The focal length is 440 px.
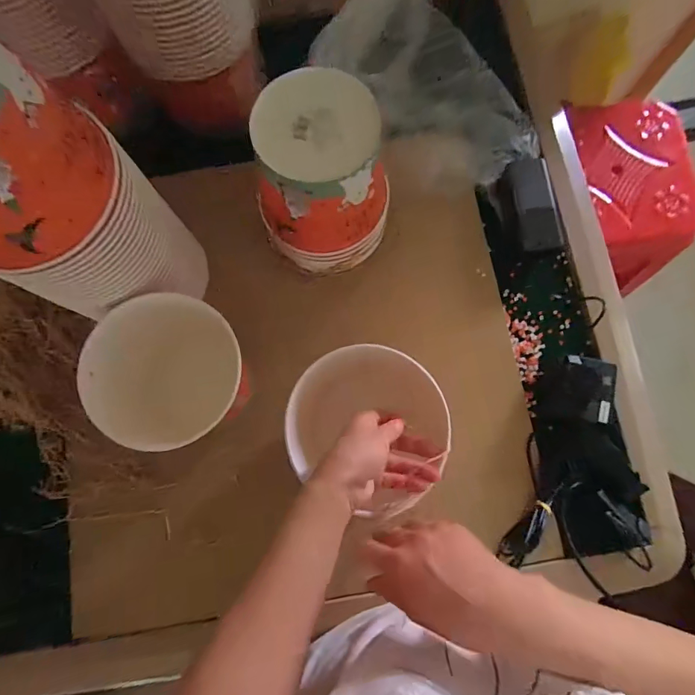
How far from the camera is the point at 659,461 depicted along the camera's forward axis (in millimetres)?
556

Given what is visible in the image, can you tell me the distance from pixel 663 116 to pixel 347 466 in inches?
37.36

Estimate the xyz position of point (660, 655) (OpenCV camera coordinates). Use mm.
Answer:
(204, 201, 284)

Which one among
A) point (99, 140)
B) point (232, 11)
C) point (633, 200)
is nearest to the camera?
point (99, 140)

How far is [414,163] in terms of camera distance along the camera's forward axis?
624 millimetres

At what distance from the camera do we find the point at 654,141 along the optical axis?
33.10 inches

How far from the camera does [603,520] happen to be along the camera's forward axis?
51.4 centimetres

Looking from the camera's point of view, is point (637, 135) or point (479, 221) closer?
point (479, 221)

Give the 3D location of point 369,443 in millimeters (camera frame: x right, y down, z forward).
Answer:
(20, 85, 387)

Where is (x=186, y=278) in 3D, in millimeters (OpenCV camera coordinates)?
(-208, -89, 561)

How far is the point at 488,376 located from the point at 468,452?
4.15 inches

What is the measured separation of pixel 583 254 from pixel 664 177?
366 mm

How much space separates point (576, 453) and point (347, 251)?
37.7 cm

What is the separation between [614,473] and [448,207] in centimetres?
40.5

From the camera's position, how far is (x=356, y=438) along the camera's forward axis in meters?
0.40

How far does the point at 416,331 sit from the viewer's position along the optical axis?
62.8 cm

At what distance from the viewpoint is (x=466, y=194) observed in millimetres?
616

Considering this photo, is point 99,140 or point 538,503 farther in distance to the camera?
point 538,503

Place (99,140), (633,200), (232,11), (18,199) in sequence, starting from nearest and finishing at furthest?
(18,199) → (99,140) → (232,11) → (633,200)

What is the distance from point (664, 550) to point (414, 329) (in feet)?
1.34

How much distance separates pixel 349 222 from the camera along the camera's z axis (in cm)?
49.6

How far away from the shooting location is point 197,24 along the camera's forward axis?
0.52 metres

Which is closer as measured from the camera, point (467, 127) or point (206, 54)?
point (206, 54)
